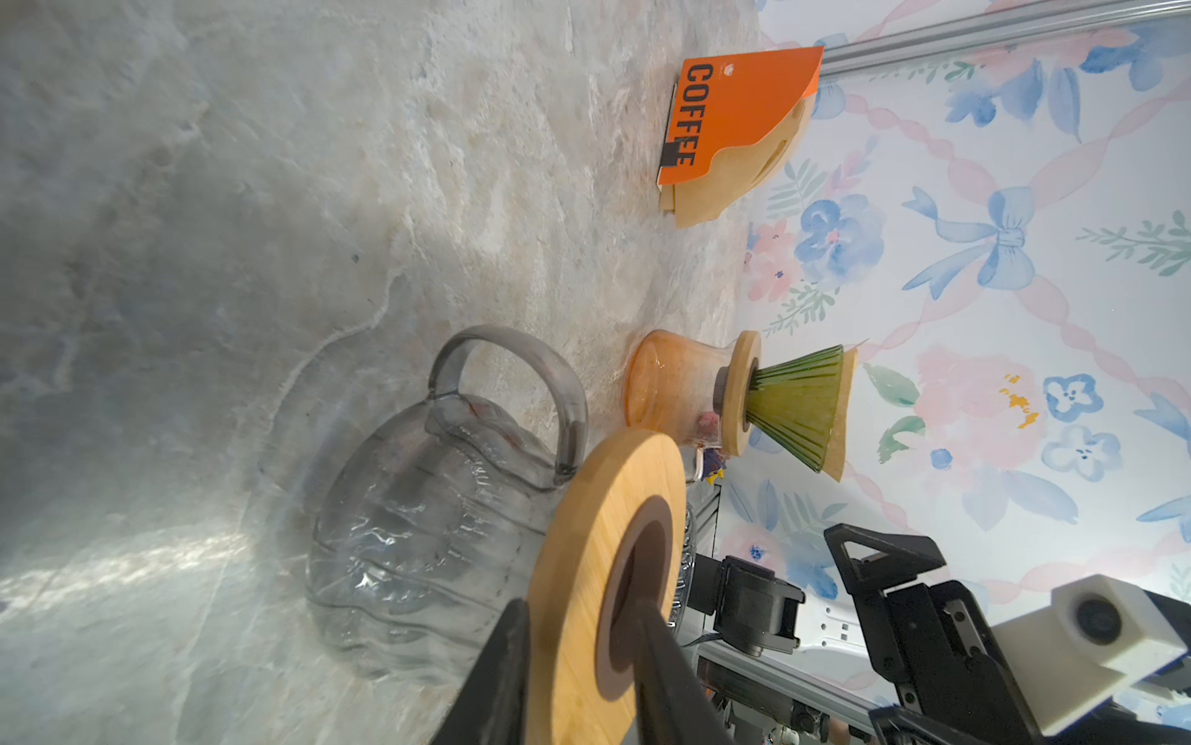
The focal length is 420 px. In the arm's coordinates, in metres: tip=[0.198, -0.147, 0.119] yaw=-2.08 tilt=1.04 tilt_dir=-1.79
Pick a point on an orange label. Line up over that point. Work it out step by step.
Orange label: at (738, 94)
Spot straight below the gripper: (567, 615)
Error right in the picture ≈ 0.337 m
Error up in the picture ≈ 0.215 m
Picture right, in the arm's axes = (cos(yaw), sin(yaw)) = (cos(-2.08), sin(-2.08)) = (-0.487, -0.873)
Picture up, in the arm's axes = (-sin(yaw), cos(yaw)) = (0.873, -0.487)
Move = error right · picture right + error up · picture up = 0.337 · (-0.487, -0.873) + 0.215 · (0.873, -0.487) = (0.024, -0.399) m
Target = tip + move = (0.198, -0.147) + (0.024, -0.399) = (0.222, -0.546) m
Distance to move = √(0.024² + (-0.399)²) = 0.400 m
Lined up before moving (within 0.02 m)? 0.400 ≥ 0.02, so no
